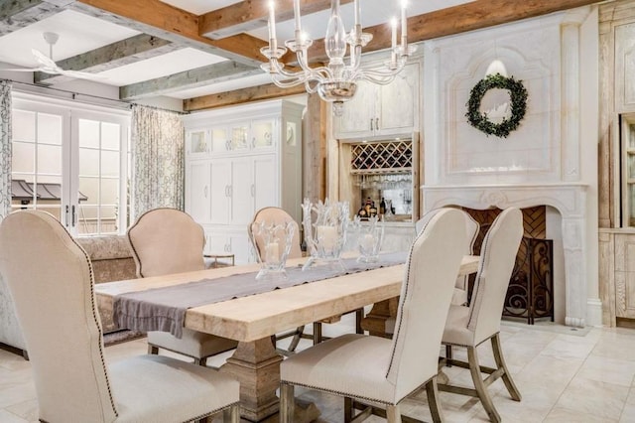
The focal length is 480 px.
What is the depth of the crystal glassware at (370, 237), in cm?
281.4
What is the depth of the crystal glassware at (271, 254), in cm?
226.8
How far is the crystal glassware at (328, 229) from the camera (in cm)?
263.1
